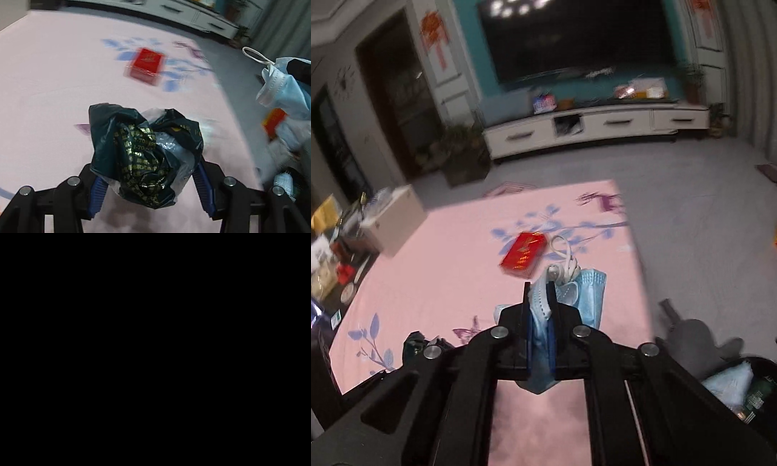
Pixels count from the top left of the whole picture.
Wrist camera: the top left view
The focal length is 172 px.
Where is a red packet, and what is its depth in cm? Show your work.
Position in the image: (147, 66)
Edges: (132, 61), (160, 70)
Apparent size = sqrt((160 - 132)**2 + (70 - 61)**2) = 29 px
Physical size ~ 5.4 cm
Distance from the camera = focal length * physical size / apparent size = 172 * 5.4 / 29 = 32.0 cm
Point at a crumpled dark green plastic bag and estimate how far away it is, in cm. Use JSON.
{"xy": [143, 152], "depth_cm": 9.1}
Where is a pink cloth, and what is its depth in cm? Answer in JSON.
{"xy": [31, 93], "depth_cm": 21.2}
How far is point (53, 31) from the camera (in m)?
0.34
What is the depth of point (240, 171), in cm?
24.2
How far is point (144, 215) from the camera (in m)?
0.16
